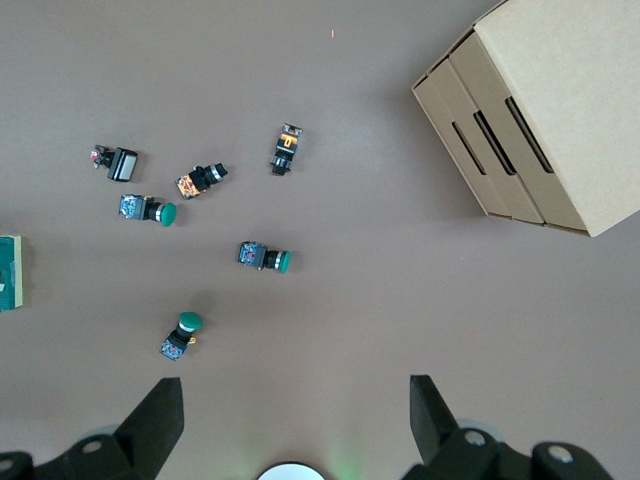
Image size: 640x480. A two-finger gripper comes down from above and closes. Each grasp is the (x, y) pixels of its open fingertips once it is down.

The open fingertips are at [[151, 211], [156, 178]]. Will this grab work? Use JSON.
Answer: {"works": false, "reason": "finger_hits_object"}

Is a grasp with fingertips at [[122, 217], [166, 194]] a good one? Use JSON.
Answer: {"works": true}

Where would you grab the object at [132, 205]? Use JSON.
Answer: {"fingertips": [[149, 225], [154, 191]]}

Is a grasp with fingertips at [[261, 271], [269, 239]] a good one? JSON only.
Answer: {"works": true}

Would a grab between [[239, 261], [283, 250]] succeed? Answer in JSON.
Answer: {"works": false, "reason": "finger_hits_object"}

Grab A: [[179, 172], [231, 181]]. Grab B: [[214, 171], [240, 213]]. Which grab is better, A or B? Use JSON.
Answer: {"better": "A", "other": "finger_hits_object"}

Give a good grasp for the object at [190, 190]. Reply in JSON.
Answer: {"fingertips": [[194, 163], [214, 193]]}

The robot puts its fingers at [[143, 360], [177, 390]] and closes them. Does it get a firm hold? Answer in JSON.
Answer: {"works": false, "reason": "misses"}

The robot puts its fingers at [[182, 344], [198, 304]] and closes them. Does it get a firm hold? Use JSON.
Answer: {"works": false, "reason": "finger_hits_object"}

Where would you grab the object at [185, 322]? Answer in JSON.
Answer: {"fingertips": [[164, 327], [201, 347]]}

